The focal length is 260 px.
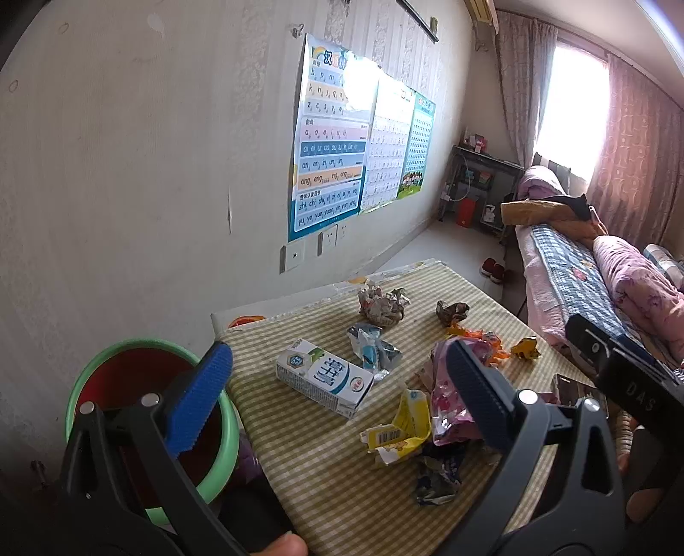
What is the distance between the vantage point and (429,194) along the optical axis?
186.3cm

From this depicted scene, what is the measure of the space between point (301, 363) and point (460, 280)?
44.9cm

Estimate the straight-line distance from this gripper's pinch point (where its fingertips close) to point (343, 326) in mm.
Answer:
290

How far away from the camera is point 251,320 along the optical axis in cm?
39.8

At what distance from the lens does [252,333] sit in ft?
1.229

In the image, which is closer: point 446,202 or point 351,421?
point 351,421

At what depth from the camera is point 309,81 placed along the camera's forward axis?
547mm

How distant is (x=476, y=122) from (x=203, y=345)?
9.221 feet

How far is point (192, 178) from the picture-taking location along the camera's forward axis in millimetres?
429

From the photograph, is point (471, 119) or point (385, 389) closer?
point (385, 389)

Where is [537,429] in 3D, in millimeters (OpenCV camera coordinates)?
(56, 46, 48)

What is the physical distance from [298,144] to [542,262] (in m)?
0.894

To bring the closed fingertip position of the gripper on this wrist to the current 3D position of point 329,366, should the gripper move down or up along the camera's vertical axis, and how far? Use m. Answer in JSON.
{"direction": "down", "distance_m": 0.082}

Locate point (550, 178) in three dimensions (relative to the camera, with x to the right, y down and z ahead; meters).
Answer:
(1.758, -0.745, 1.579)

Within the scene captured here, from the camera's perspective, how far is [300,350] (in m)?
0.316

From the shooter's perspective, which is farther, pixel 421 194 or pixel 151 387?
pixel 421 194

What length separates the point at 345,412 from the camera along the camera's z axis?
27.1 cm

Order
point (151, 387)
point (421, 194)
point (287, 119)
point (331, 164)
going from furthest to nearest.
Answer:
point (421, 194)
point (331, 164)
point (287, 119)
point (151, 387)

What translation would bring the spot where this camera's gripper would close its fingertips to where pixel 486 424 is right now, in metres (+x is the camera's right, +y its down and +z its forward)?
(0.050, 0.018, -0.063)

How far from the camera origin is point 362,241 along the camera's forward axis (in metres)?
1.188

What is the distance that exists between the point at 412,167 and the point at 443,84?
68.9cm

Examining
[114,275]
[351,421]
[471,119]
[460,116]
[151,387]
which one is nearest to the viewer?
[351,421]

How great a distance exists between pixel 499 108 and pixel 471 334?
8.649 ft

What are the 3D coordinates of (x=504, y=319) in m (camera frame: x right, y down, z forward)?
(0.350, 0.109, 0.474)

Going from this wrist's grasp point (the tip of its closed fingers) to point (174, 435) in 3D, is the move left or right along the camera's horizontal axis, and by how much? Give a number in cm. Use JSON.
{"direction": "left", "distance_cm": 5.1}

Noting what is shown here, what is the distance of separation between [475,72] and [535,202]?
1.704 m

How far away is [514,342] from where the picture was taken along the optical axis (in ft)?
1.359
